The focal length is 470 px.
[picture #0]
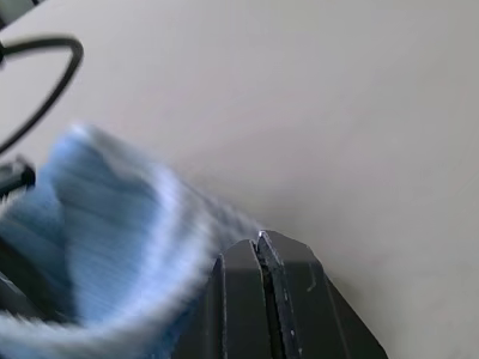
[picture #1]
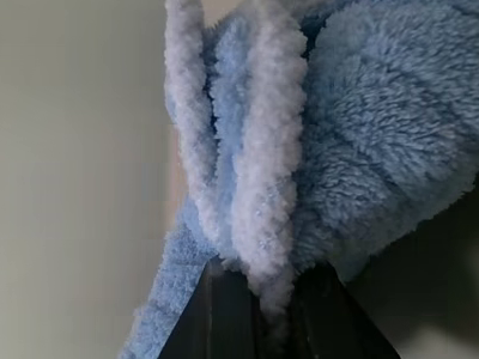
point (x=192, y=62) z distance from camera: 84 mm
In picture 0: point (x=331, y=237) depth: 200 mm
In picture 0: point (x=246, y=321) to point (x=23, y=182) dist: 142 mm
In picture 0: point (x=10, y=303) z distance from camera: 157 mm
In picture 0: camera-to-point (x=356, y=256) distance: 189 mm
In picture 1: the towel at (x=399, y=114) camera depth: 73 mm
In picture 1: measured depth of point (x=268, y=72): 73 mm
